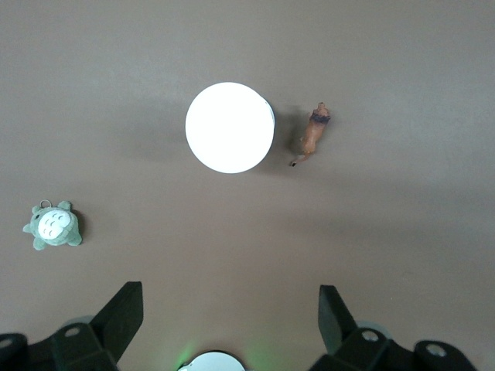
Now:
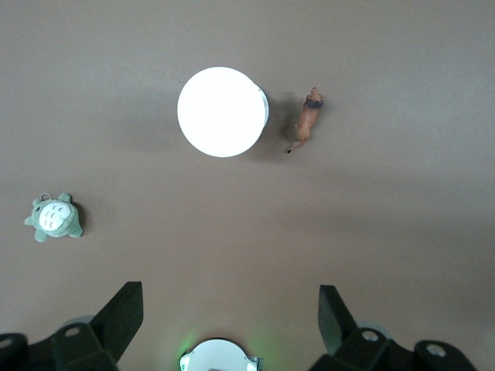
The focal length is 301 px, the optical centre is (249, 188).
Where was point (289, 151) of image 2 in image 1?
[294, 164]
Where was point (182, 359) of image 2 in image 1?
[179, 370]
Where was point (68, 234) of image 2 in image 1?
[67, 243]
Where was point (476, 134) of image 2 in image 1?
[481, 151]
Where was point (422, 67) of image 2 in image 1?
[429, 84]
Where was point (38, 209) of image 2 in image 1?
[37, 216]
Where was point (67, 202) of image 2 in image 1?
[67, 210]
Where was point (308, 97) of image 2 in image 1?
[314, 112]
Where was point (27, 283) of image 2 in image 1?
[23, 291]
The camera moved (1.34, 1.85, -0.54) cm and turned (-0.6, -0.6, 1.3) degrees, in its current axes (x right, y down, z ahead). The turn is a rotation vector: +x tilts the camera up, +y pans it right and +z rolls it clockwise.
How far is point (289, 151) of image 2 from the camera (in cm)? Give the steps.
Match in image 1: (294, 164)
Lens distortion: small
Corrected for the turn = (294, 164) rotated by (0.6, 0.6, -1.3) degrees = (297, 160)
Parallax in y = 160 - 151 = 9 px, too small to triangulate
Estimated depth ~ 61.9 cm
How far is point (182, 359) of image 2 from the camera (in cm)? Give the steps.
Match in image 1: (179, 370)
Lens distortion: small
Corrected for the turn = (179, 370) rotated by (0.6, 0.6, -1.3) degrees = (187, 367)
Parallax in y = 367 - 359 = 8 px, too small to triangulate
Estimated depth ~ 73.2 cm
